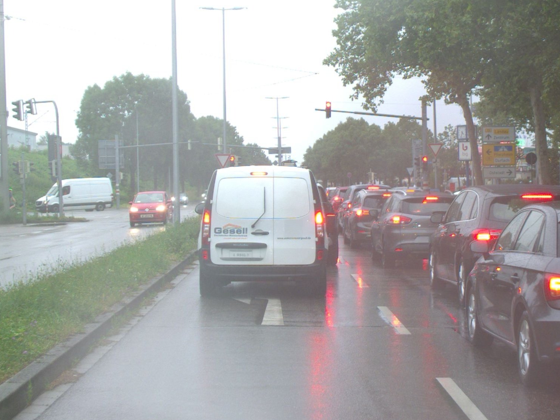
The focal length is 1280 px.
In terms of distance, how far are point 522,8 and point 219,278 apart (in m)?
14.4

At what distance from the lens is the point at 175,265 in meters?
20.4

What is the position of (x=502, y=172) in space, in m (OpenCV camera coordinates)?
(9.62, -1.63, 55.43)

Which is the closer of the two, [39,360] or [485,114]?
[39,360]

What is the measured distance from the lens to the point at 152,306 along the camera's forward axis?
15927 millimetres

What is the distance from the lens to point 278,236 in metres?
17.0

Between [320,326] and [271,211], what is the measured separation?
5.45 feet

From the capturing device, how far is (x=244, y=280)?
17818 millimetres

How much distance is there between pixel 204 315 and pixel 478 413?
6673mm

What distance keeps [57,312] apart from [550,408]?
555 centimetres

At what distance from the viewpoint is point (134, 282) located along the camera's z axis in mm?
16833

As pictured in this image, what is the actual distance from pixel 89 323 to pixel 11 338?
243 cm

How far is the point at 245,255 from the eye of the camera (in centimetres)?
1703

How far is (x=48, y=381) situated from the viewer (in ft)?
30.6

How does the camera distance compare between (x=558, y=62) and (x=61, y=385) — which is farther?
(x=558, y=62)

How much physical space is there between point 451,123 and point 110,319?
56223 mm

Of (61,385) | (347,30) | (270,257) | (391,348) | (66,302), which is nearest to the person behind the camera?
(61,385)

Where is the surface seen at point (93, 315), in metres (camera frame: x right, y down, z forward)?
(-1.86, 1.04, 12.75)

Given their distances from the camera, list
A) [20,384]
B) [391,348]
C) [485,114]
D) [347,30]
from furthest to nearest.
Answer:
[347,30] > [485,114] > [391,348] > [20,384]

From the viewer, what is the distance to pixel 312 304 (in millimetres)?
16930

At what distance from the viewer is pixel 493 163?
55210 millimetres

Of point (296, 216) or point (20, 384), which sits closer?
point (20, 384)

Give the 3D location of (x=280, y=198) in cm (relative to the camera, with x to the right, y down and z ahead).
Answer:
(1, -15, 1702)
